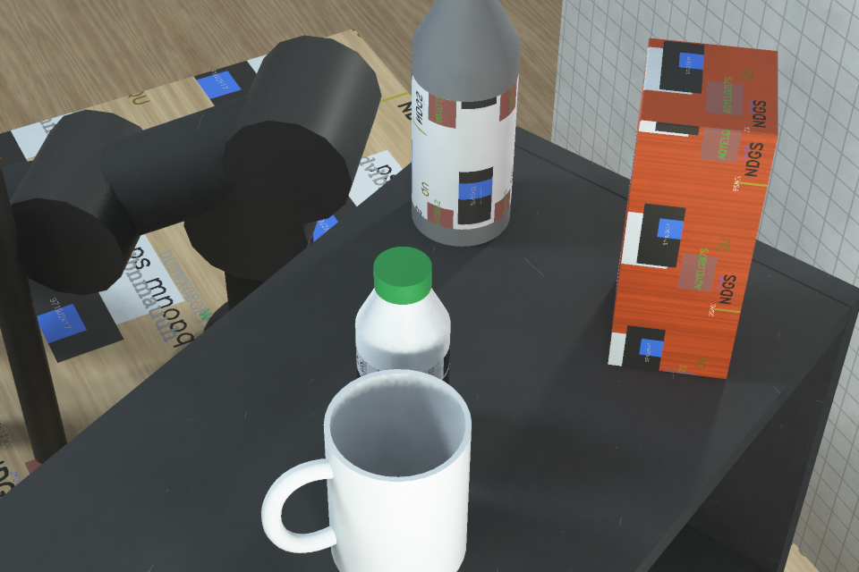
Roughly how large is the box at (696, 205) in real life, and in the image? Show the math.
Real span: about 19.9 cm
Edge pixels: (675, 372), (718, 45)
Span in the image = sqrt((718 - 675)^2 + (372 - 45)^2) = 330 px
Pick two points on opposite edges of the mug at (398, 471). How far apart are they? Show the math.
Real span: about 8.7 cm
Edge pixels: (294, 467), (469, 474)
Span in the image = sqrt((469 - 294)^2 + (474 - 467)^2) = 175 px
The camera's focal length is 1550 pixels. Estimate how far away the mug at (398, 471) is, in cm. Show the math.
Depth = focal length * real span / span in the image = 1550 * 8.7 / 175 = 77.1 cm
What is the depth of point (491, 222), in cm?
100.1
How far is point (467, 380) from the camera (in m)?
0.924
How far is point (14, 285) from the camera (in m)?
1.124
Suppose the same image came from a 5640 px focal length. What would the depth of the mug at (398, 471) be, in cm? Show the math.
Depth = focal length * real span / span in the image = 5640 * 8.7 / 175 = 280.4 cm
